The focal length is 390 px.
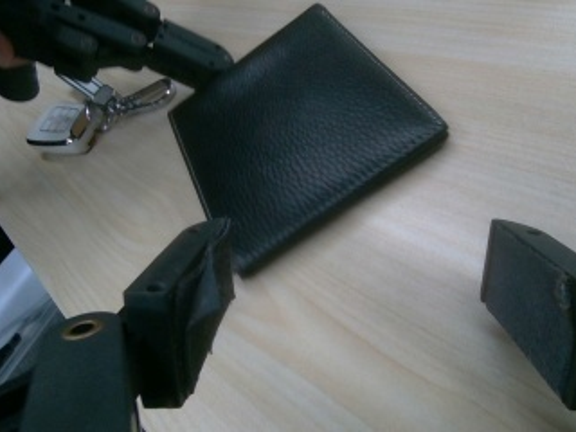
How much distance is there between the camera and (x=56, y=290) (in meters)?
0.224

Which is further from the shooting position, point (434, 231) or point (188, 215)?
point (188, 215)

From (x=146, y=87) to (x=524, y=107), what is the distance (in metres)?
0.232

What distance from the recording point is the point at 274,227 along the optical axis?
160 mm

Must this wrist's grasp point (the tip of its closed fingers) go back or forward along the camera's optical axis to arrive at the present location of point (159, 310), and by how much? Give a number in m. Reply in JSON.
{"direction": "back", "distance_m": 0.045}

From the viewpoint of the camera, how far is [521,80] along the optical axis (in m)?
0.146

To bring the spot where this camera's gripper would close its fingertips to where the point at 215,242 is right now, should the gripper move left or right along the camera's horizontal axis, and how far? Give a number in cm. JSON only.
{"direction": "left", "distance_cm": 3.5}

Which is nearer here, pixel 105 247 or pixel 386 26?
pixel 386 26

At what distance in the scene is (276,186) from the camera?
16.8 centimetres

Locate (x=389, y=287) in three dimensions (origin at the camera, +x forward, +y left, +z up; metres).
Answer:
(0.136, -0.036, -0.025)

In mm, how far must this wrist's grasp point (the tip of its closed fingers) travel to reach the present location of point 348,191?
43

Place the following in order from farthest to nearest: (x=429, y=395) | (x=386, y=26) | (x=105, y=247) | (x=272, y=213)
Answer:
1. (x=105, y=247)
2. (x=386, y=26)
3. (x=272, y=213)
4. (x=429, y=395)

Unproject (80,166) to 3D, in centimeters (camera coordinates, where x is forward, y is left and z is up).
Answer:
(27.4, 13.8, 3.3)

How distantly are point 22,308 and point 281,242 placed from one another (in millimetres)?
1403

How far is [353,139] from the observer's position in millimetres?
159

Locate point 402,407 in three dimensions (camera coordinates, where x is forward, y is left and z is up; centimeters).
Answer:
(11.8, -3.6, -5.9)

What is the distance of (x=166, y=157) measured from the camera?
0.760 ft

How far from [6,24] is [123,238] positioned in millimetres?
107

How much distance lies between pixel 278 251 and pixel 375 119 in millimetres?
67

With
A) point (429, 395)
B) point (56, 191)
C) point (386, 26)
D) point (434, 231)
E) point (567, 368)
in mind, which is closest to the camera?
point (567, 368)

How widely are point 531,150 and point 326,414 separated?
116mm

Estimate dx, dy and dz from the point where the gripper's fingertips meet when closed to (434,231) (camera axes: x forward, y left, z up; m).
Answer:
(0.026, -0.034, 0.001)

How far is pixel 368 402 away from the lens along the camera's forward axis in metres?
0.124

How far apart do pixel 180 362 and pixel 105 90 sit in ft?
0.855

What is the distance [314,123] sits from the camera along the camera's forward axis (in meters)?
0.173

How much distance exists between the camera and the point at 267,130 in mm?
185

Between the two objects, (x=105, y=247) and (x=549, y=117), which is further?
(x=105, y=247)
